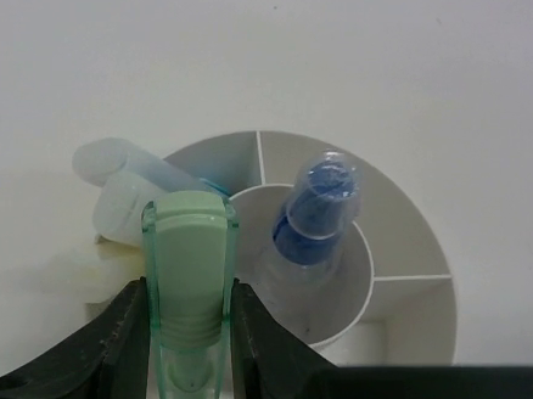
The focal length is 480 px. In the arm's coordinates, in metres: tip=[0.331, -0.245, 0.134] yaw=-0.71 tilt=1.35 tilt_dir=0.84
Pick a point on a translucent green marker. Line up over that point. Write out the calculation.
Translucent green marker: at (190, 226)
Going straight down, the gripper lands at: (191, 296)
Offset right in the picture ≈ -0.002 m
Offset up in the picture ≈ 0.008 m
Picture right, in the arm's axes = (cos(yaw), sin(yaw)) = (cos(-0.71), sin(-0.71)) = (0.758, -0.652)
Picture up, in the arm's axes = (-sin(yaw), cos(yaw)) = (0.652, 0.758)
Move = offset right × picture right + offset up × picture up = -0.002 × (0.758, -0.652) + 0.008 × (0.652, 0.758) = (0.004, 0.007) m
New position = tip + move = (0.331, -0.245) + (0.004, 0.007) = (0.335, -0.238) m
Distance to move = √(0.004² + 0.007²) = 0.008 m
Lined up before the move (within 0.02 m)? 0.008 < 0.02, so yes
